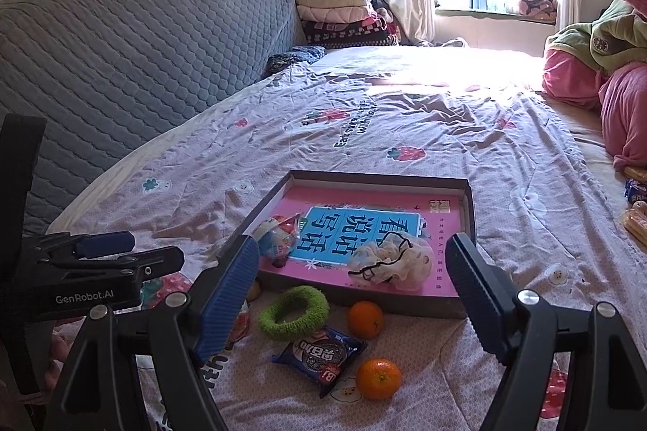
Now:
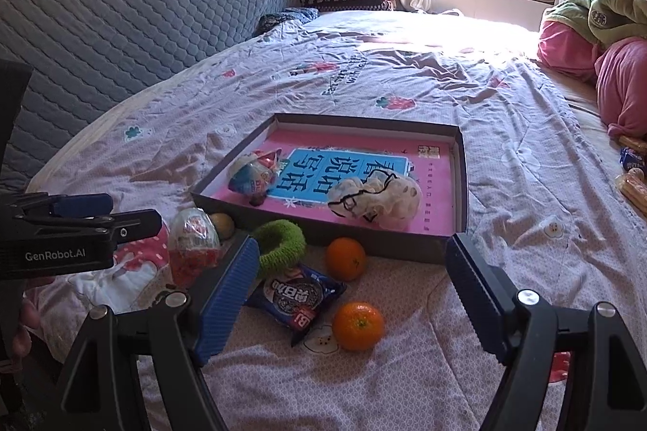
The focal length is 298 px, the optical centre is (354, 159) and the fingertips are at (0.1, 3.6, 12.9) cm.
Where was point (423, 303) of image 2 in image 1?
[436, 356]
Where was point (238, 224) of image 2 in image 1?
[264, 286]
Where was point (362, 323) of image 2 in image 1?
[383, 378]
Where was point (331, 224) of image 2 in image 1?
[352, 289]
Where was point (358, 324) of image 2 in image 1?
[379, 379]
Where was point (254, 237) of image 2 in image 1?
[281, 301]
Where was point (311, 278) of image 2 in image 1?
[336, 339]
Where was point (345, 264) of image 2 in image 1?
[365, 325]
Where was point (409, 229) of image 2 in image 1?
[423, 291]
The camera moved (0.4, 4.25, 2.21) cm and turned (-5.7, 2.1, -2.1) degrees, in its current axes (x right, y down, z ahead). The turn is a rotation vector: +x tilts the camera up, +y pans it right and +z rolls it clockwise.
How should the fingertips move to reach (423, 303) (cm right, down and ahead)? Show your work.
Match in image 1: (436, 356)
Lens distortion: too large to triangulate
Depth by eye ~ 22.3 cm
Right of the camera ~ 5.8 cm
Down from the camera ~ 12.1 cm
From the fingertips = (right, down, depth) - fingertips = (5.8, 12.1, 22.3) - (0.1, 3.6, 12.9) = (5.7, 8.5, 9.4) cm
Between the fingers? no
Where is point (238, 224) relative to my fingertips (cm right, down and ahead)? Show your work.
Match in image 1: (264, 286)
Lens distortion: too large to triangulate
Depth by eye ~ 30.6 cm
Right of the camera ~ -12.7 cm
Down from the camera ~ 7.2 cm
From the fingertips = (right, down, depth) - fingertips = (-12.7, 7.2, 30.6) - (0.1, 3.6, 12.9) = (-12.8, 3.6, 17.7) cm
Between the fingers? no
